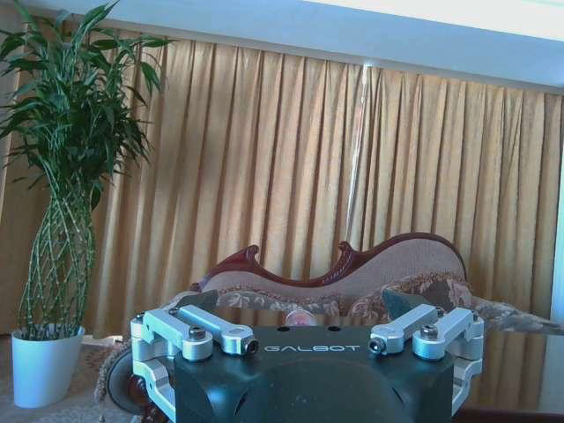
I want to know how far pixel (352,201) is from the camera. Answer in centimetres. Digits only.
268.5
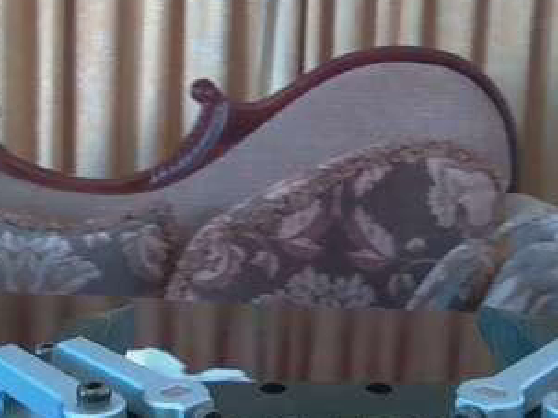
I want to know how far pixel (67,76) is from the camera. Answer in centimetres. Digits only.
230.8
